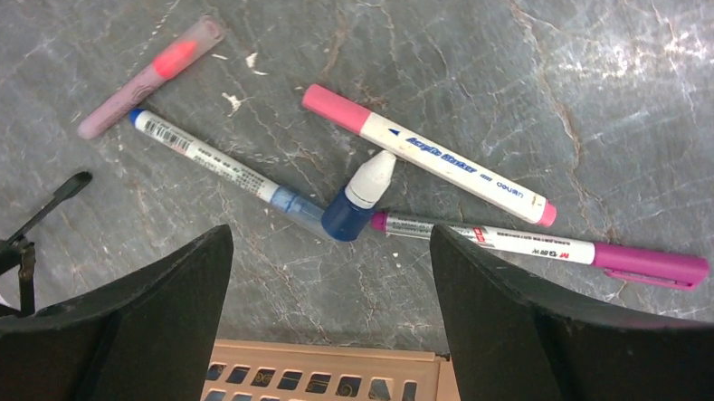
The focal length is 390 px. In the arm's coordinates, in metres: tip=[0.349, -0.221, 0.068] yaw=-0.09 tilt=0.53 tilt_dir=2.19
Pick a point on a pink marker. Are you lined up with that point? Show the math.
Pink marker: pixel (195, 42)
Where the gripper would land: (361, 188)
Error right in the image ≈ -0.083 m
Error up in the image ≈ 0.060 m
Image right, in the arm's axes = (cos(yaw), sin(yaw)) = (cos(-0.09), sin(-0.09)) = (0.996, -0.090)
Image up, in the arm's axes = (-sin(yaw), cos(yaw)) = (0.090, 0.996)
Move = error right * image right + error up * image up = -0.083 * (0.996, -0.090) + 0.060 * (0.090, 0.996) = (-0.077, 0.067) m
Goal = tip + move = (0.349, -0.221) + (-0.077, 0.067) = (0.272, -0.154) m
Distance to move = sqrt((-0.077)^2 + 0.067^2) = 0.102 m
Lined up (within 0.02 m)? 0.102 >= 0.02, so no
